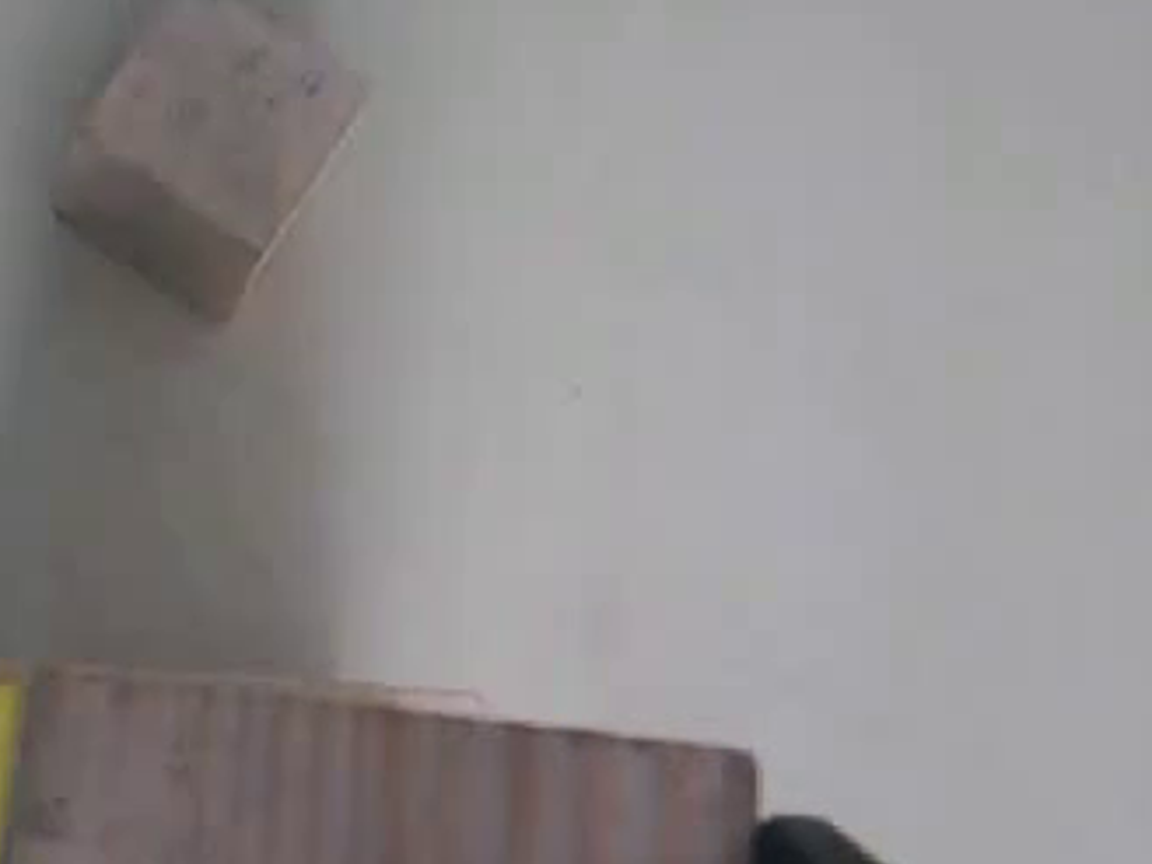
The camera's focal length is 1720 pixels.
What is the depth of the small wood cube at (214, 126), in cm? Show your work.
Actual size ~ 5.2 cm
Opposite edges: (128, 264), (277, 27)
Size in the image = sqrt((277 - 128)**2 + (264 - 27)**2) = 280 px
Distance = focal length * actual size / size in the image = 1720 * 5.2 / 280 = 31.9 cm
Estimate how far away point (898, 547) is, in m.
0.363
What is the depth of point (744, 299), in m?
0.368
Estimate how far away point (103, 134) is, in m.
0.298
